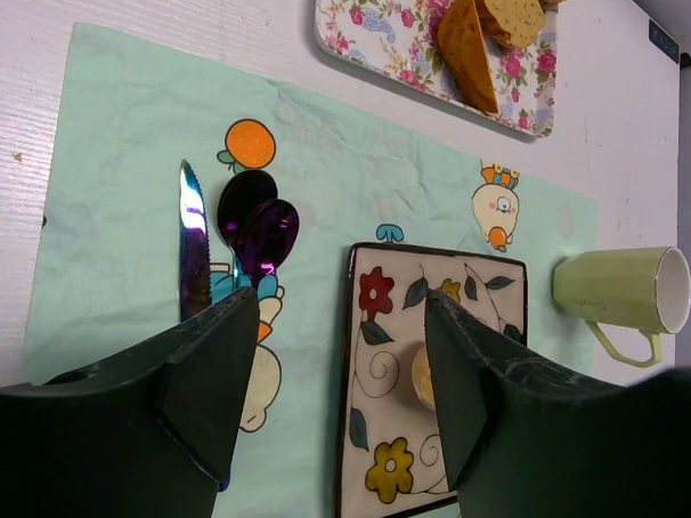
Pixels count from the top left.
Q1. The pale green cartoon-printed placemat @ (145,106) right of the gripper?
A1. nope

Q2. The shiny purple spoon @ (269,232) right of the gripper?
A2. nope

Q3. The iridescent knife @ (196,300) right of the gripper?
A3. nope

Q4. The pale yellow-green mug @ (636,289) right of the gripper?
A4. yep

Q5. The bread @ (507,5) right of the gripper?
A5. yep

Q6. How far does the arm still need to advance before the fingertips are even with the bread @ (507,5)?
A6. About 0.367 meters along the axis.

